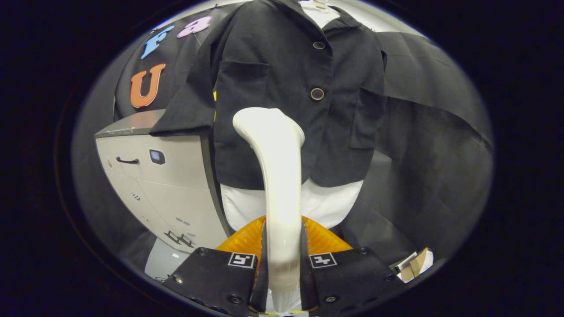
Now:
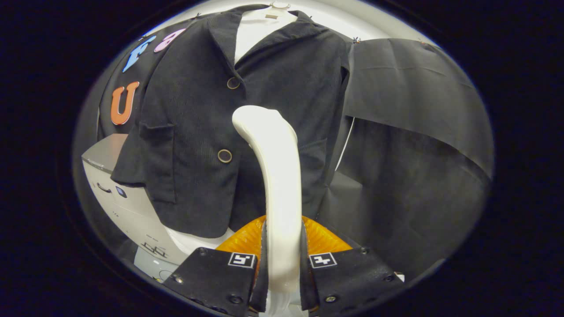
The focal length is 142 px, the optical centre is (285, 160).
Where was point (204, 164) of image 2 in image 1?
[297, 102]
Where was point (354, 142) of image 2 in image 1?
[384, 119]
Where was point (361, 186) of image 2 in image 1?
[390, 160]
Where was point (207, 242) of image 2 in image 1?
hidden
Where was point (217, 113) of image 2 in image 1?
[309, 63]
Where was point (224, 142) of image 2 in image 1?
[317, 85]
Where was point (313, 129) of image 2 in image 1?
[374, 87]
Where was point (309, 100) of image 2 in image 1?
[368, 67]
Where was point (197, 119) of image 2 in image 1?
[291, 63]
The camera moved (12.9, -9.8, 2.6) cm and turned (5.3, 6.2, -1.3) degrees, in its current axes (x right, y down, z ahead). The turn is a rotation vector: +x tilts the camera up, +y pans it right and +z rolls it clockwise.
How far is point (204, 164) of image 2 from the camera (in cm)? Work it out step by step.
Match in image 1: (297, 102)
Lens distortion: too large to triangulate
Depth ≈ 20.3 cm
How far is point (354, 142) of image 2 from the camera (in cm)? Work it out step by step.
Match in image 1: (384, 119)
Lens distortion: too large to triangulate
Depth ≈ 77.8 cm
